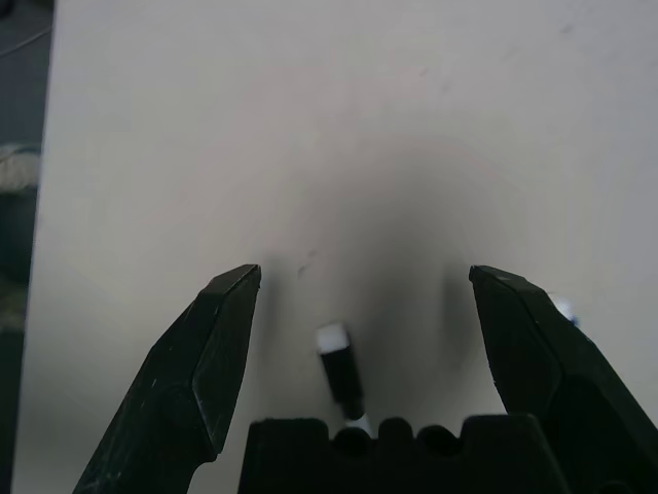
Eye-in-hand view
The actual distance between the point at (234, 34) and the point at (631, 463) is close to 14.6 centimeters.
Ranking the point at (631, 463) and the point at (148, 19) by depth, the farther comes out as the point at (148, 19).
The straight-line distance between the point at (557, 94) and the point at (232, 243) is 12.8 centimeters.
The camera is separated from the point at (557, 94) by 14.4 centimeters.
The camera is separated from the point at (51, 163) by 13.7 centimeters.
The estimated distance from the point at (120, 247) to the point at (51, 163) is 3.6 centimeters.
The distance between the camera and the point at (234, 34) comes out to 13.1 centimeters.
